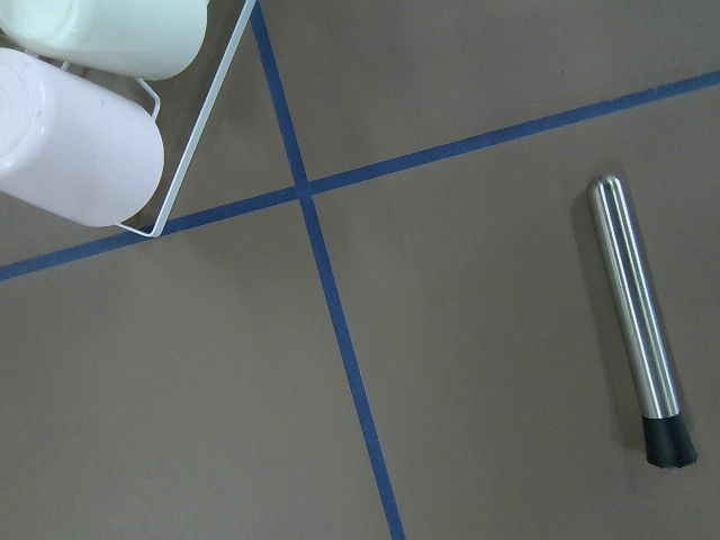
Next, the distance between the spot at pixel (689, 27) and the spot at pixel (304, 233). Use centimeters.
31.9 cm
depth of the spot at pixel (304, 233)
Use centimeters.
38.0 cm
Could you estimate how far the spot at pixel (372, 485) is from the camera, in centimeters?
38.3 cm
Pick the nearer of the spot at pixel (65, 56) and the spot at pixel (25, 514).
The spot at pixel (65, 56)
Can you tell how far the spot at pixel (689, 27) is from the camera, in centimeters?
38.0 cm
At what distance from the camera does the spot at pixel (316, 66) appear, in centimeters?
37.7 cm
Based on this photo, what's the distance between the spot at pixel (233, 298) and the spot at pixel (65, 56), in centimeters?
18.8 cm
